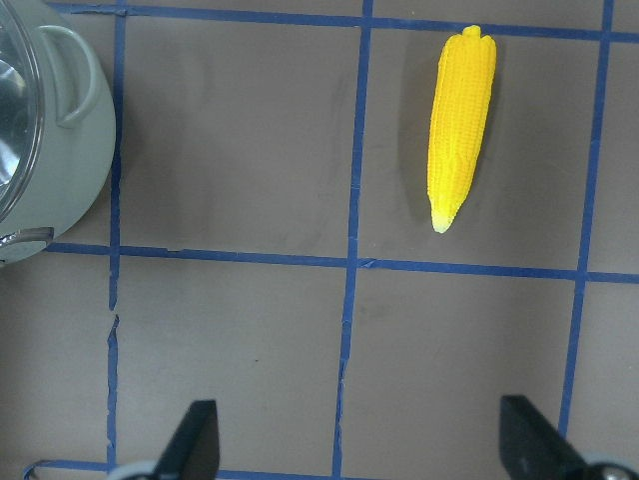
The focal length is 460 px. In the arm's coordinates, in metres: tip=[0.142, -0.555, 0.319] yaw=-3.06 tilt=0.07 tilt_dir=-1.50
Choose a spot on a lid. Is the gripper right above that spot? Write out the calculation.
Lid: pixel (14, 95)
Spot straight below the gripper: (336, 287)
Offset right in the picture ≈ -0.288 m
Offset up in the picture ≈ 0.188 m
Picture right, in the arm's axes = (cos(yaw), sin(yaw)) = (cos(-3.06), sin(-3.06)) = (-0.997, -0.082)
Picture up, in the arm's axes = (-sin(yaw), cos(yaw)) = (0.082, -0.997)
Move = offset right * picture right + offset up * picture up = -0.288 * (-0.997, -0.082) + 0.188 * (0.082, -0.997) = (0.303, -0.164) m
Goal = tip + move = (0.142, -0.555) + (0.303, -0.164) = (0.445, -0.719) m
Distance to move = sqrt(0.303^2 + (-0.164)^2) = 0.345 m
Lined up (within 0.02 m)? 0.345 >= 0.02, so no
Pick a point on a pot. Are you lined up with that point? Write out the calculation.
Pot: pixel (56, 102)
Spot straight below the gripper: (336, 287)
Offset right in the picture ≈ -0.204 m
Offset up in the picture ≈ 0.158 m
Picture right, in the arm's axes = (cos(yaw), sin(yaw)) = (cos(-3.06), sin(-3.06)) = (-0.997, -0.082)
Picture up, in the arm's axes = (-sin(yaw), cos(yaw)) = (0.082, -0.997)
Move = offset right * picture right + offset up * picture up = -0.204 * (-0.997, -0.082) + 0.158 * (0.082, -0.997) = (0.216, -0.141) m
Goal = tip + move = (0.142, -0.555) + (0.216, -0.141) = (0.358, -0.696) m
Distance to move = sqrt(0.216^2 + (-0.141)^2) = 0.258 m
Lined up (within 0.02 m)? 0.258 >= 0.02, so no
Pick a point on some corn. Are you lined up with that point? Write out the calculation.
Corn: pixel (469, 54)
Spot straight below the gripper: (336, 287)
Offset right in the picture ≈ 0.121 m
Offset up in the picture ≈ 0.212 m
Picture right, in the arm's axes = (cos(yaw), sin(yaw)) = (cos(-3.06), sin(-3.06)) = (-0.997, -0.082)
Picture up, in the arm's axes = (-sin(yaw), cos(yaw)) = (0.082, -0.997)
Move = offset right * picture right + offset up * picture up = 0.121 * (-0.997, -0.082) + 0.212 * (0.082, -0.997) = (-0.103, -0.221) m
Goal = tip + move = (0.142, -0.555) + (-0.103, -0.221) = (0.039, -0.776) m
Distance to move = sqrt((-0.103)^2 + (-0.221)^2) = 0.244 m
Lined up (within 0.02 m)? 0.244 >= 0.02, so no
